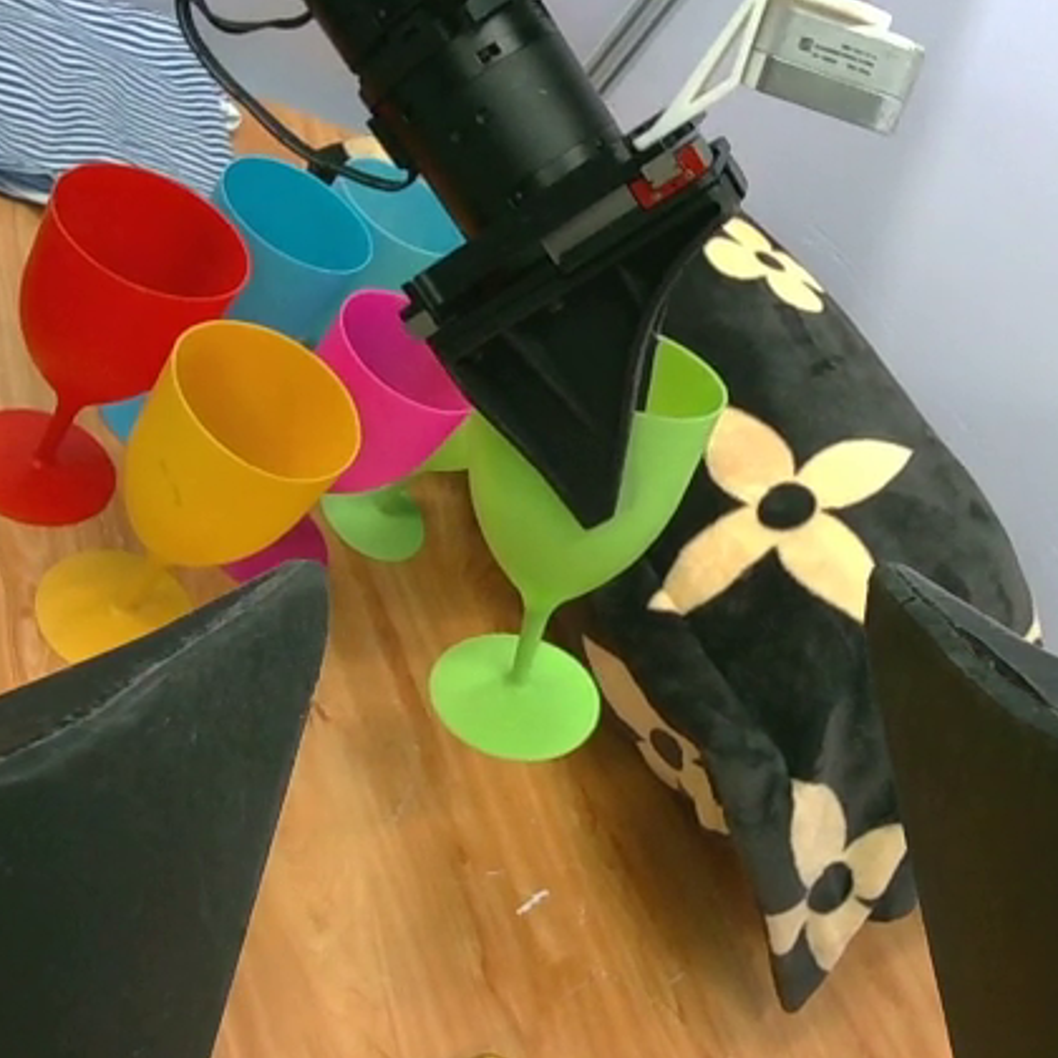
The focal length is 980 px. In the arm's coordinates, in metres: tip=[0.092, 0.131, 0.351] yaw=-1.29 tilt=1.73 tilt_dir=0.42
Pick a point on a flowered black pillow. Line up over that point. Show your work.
Flowered black pillow: at (729, 641)
Going straight down, the gripper lands: below the picture
Error right in the picture ≈ 0.226 m
Error up in the picture ≈ 0.249 m
Picture right, in the arm's axes = (cos(yaw), sin(yaw)) = (cos(-1.29), sin(-1.29)) = (0.277, -0.961)
Picture up, in the arm's axes = (-sin(yaw), cos(yaw)) = (0.961, 0.277)
Move = error right * picture right + error up * picture up = 0.226 * (0.277, -0.961) + 0.249 * (0.961, 0.277) = (0.302, -0.148) m
Goal = tip + move = (0.092, 0.131) + (0.302, -0.148) = (0.394, -0.017) m
Length of the move = sqrt(0.302^2 + (-0.148)^2) = 0.336 m
Already lined up (within 0.02 m)? 0.336 >= 0.02, so no
